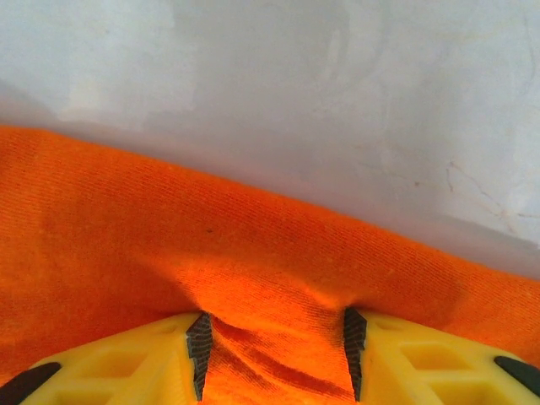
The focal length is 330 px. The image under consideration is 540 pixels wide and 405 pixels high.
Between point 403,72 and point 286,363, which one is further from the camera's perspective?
point 286,363

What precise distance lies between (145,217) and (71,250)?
0.064 ft

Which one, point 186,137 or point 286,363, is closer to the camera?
point 186,137

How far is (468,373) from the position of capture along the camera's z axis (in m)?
0.06

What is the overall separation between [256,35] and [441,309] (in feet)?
0.25

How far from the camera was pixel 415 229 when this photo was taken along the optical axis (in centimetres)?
8.3

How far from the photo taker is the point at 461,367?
0.203 ft

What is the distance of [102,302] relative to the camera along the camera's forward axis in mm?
81

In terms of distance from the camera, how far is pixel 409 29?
61mm

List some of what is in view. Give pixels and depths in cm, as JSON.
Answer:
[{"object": "orange shirt", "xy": [170, 245], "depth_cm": 7.4}, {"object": "table", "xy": [337, 94], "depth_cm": 6.6}]

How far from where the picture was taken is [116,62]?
2.41 inches

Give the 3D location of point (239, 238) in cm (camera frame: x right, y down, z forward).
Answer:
(-0.7, 0.8, 7.4)

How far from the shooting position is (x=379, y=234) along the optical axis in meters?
0.08

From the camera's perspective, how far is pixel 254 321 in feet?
0.28

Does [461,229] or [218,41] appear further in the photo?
[461,229]

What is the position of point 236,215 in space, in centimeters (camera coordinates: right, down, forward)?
(-0.7, 0.3, 7.2)

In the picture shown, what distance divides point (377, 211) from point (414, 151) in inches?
0.64

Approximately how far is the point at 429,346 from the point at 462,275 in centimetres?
2.1
